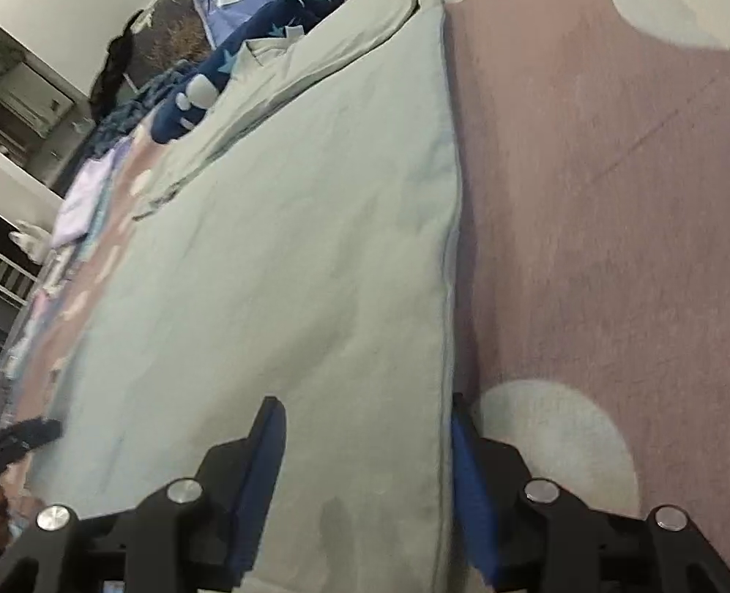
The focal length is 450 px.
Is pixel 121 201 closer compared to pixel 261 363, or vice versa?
pixel 261 363

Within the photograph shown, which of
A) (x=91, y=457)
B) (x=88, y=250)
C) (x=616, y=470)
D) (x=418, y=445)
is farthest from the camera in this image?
(x=88, y=250)

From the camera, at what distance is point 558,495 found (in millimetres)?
75

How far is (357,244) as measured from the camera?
7.16 inches

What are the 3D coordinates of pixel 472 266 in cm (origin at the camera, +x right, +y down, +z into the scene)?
(3.4, -0.9, 13.9)

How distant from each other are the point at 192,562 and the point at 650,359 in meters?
0.104

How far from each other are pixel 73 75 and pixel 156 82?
3.004 ft

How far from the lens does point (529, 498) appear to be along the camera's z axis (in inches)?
2.97

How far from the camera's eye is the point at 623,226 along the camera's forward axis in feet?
0.348

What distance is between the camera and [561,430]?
9.7cm

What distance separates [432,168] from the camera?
167 millimetres

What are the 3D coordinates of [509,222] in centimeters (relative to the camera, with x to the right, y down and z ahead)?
(4.5, -2.3, 13.5)

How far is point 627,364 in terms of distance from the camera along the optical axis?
0.092 metres

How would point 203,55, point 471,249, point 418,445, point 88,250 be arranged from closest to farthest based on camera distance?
point 418,445
point 471,249
point 88,250
point 203,55

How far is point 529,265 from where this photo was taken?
12.3cm

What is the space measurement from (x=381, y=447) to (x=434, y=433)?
0.019 m

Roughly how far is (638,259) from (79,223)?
3.833 feet

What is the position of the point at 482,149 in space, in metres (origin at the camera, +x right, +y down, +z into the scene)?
(0.044, -0.054, 0.157)

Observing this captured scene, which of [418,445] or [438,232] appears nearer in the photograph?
[418,445]

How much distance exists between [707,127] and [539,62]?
0.267ft

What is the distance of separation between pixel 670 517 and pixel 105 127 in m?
1.656

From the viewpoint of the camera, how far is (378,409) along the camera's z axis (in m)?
0.135

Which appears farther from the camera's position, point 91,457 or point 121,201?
point 121,201
